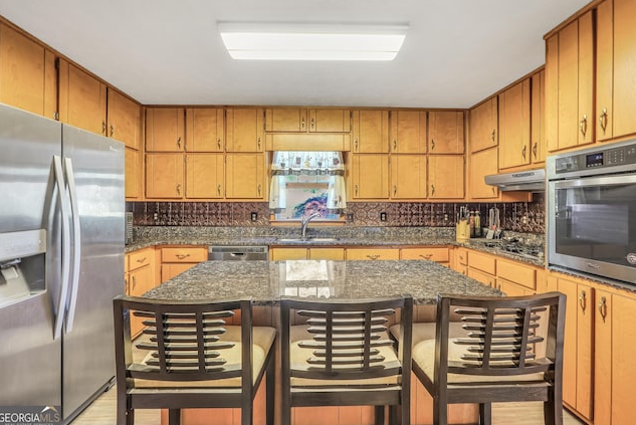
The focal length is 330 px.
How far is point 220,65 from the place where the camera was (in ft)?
9.01

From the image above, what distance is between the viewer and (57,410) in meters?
1.78

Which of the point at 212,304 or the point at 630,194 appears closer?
the point at 212,304

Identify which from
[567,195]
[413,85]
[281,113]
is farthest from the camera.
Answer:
[281,113]

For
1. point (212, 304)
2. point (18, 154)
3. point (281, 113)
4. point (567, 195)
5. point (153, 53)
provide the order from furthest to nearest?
point (281, 113) → point (153, 53) → point (567, 195) → point (18, 154) → point (212, 304)

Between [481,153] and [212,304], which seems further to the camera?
[481,153]

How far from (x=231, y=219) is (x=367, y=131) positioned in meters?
2.02

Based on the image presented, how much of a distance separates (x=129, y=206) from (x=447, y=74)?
385 centimetres

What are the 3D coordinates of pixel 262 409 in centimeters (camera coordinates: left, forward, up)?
(27, 162, -95)

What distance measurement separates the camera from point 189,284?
1613mm

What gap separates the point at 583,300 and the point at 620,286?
25 centimetres

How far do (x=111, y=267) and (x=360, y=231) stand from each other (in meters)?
2.80

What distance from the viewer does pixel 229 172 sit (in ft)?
13.0

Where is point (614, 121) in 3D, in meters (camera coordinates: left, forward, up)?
(-1.53, 1.73, 0.47)

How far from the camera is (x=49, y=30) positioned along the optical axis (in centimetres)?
222

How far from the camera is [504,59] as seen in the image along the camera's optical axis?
8.74 ft

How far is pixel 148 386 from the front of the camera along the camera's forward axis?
1098 millimetres

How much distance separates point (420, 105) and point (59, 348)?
3858mm

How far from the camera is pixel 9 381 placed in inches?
59.4

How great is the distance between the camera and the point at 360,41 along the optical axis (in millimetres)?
2185

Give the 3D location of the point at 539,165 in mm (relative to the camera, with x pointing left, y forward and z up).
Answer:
(-1918, 2898, 410)

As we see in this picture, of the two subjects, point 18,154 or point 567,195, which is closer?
point 18,154

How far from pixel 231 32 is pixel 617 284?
2.60 metres
